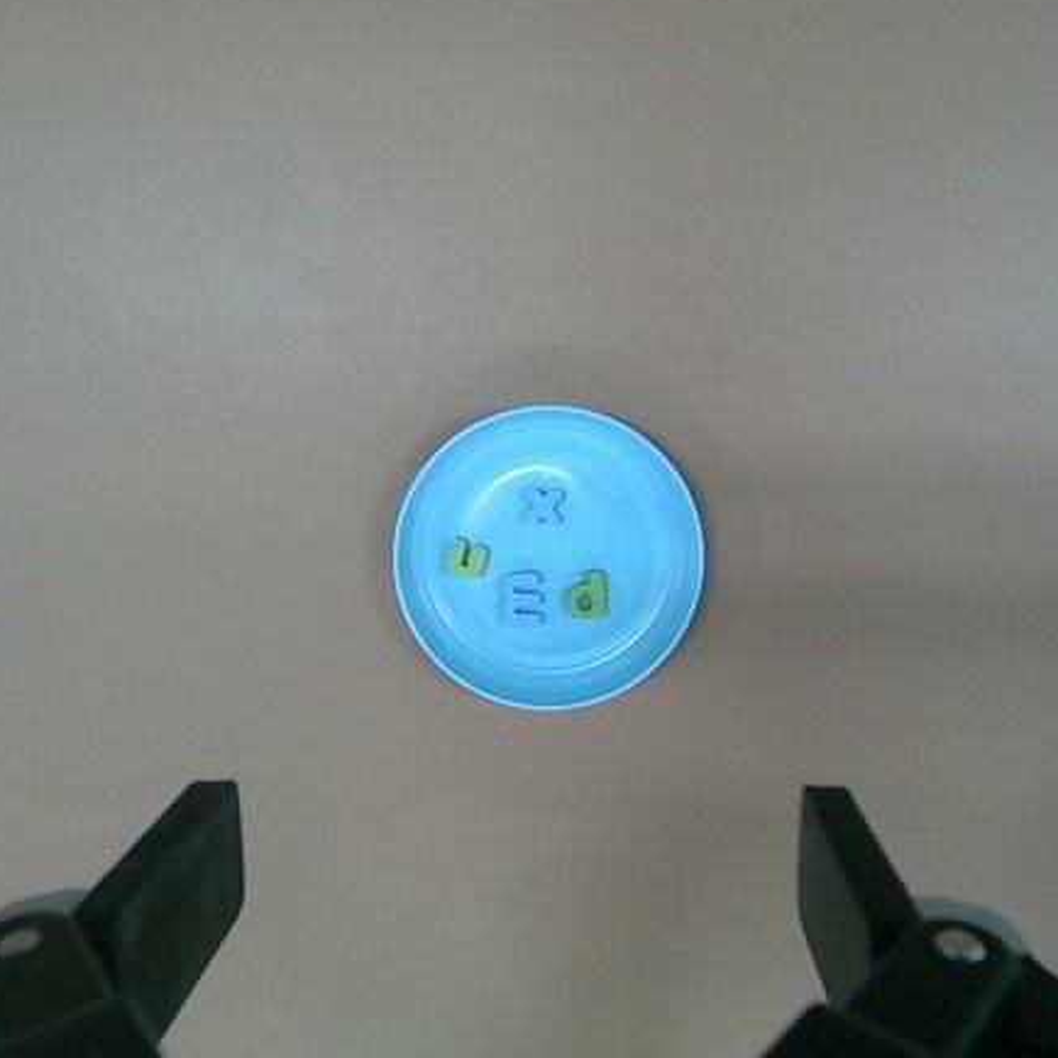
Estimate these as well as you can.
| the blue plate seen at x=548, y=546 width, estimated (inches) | 8 |
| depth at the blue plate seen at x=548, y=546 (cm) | 63 |
